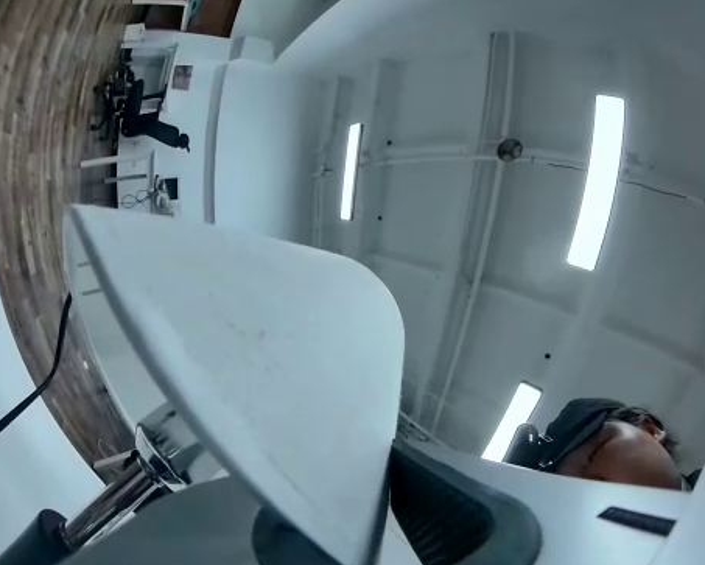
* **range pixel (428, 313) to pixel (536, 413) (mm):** 1832
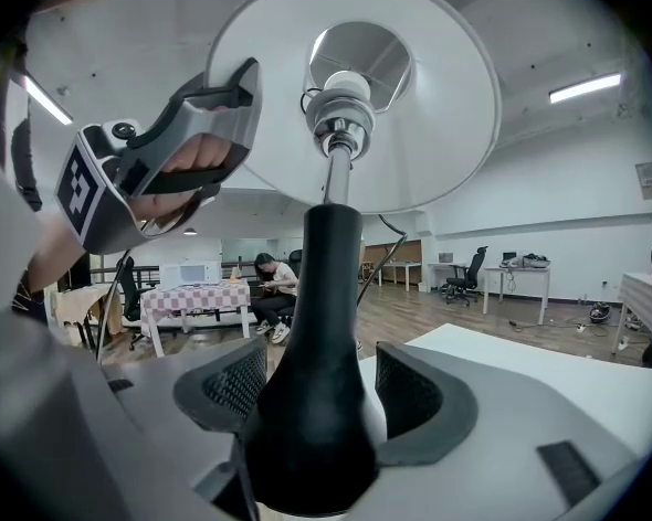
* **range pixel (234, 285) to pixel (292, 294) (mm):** 669
